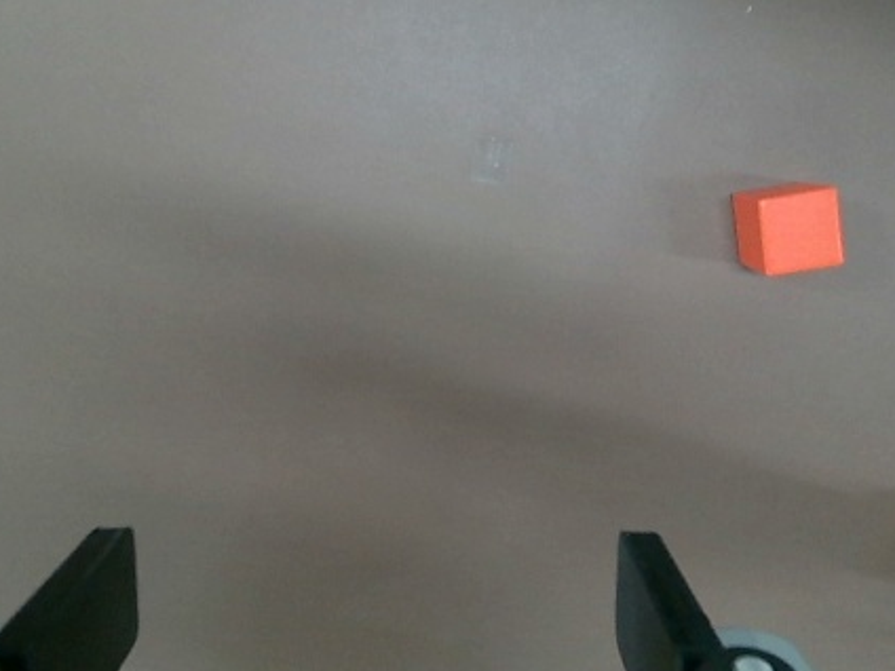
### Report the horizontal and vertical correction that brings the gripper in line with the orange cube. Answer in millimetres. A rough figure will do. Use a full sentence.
Aligning the claw with the orange cube in the gripper's own frame takes 231 mm right and 41 mm up.

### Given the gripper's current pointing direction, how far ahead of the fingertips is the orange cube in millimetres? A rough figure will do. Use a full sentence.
Moving straight along its axis, the tool tip reaches the level of the orange cube after 346 mm.

